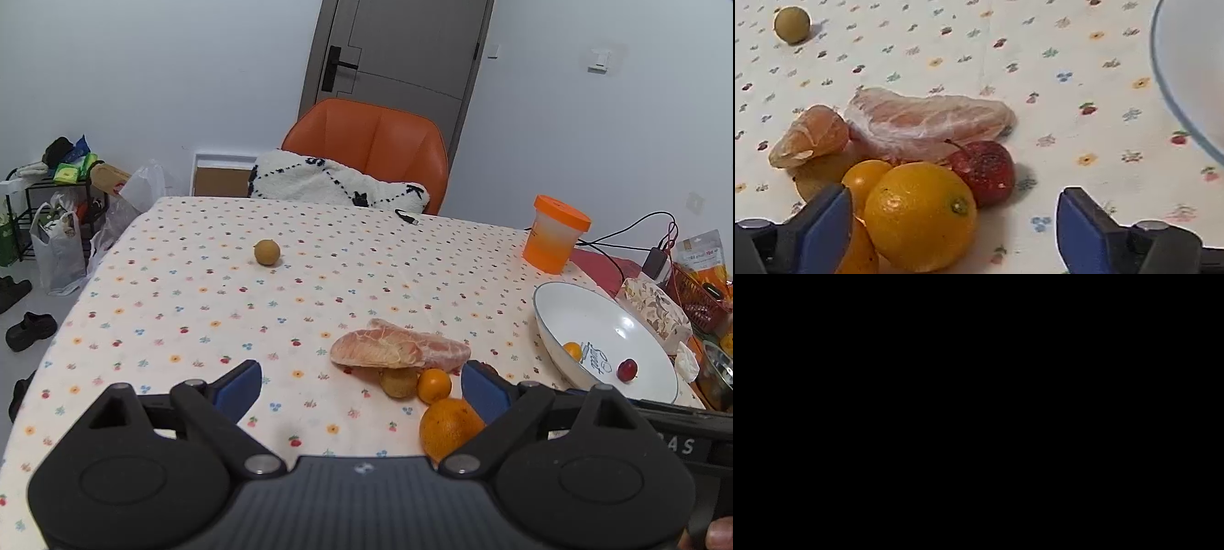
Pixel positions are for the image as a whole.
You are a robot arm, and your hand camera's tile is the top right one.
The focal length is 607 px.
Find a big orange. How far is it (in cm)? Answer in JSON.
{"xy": [919, 216], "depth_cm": 19.7}
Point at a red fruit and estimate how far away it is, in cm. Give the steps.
Pixel: (984, 169)
Edge pixels: (965, 144), (1008, 198)
Size in pixels = √((1008 − 965)² + (198 − 144)²) = 69 px
Actual size ≈ 2.7 cm
Depth = focal length × actual size / size in pixels = 607 × 2.7 / 69 = 23.8 cm
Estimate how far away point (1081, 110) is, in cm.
25.5
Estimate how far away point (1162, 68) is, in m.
0.20
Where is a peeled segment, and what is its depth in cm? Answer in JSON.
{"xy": [811, 137], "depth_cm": 24.3}
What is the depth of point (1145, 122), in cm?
23.3
